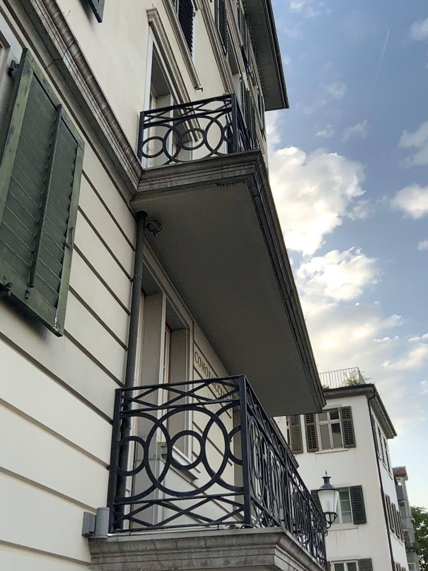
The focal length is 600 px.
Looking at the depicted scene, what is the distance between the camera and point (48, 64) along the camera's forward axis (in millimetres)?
3390

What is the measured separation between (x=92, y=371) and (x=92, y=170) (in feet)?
4.35

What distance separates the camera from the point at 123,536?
322 cm

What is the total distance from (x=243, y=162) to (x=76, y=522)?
2.70 meters

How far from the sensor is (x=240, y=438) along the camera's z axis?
3.54 metres

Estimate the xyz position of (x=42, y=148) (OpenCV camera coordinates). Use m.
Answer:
(-0.91, -0.73, 3.18)

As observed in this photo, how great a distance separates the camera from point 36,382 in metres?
2.95

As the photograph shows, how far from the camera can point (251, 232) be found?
497 centimetres

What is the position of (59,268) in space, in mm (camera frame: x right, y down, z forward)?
(-822, -92, 3197)

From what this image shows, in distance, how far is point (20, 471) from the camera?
2.71m

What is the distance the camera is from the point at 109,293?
411 cm

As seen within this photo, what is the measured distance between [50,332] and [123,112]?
2457 millimetres

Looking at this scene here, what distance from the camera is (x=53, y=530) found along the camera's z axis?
9.60 ft

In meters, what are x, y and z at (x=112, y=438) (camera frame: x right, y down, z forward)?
(-0.63, 0.95, 3.76)

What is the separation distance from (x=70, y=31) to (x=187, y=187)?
4.40ft

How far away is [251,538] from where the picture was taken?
3.16 m
